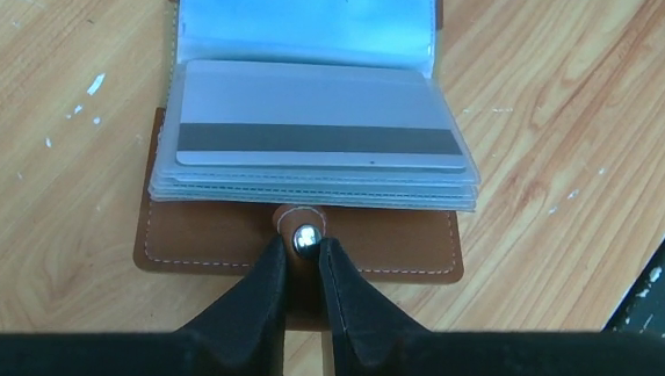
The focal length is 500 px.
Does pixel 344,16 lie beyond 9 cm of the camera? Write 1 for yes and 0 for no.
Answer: 1
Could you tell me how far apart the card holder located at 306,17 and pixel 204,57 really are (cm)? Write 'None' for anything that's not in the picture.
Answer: 4.0
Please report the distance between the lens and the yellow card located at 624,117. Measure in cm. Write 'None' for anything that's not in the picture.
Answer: None
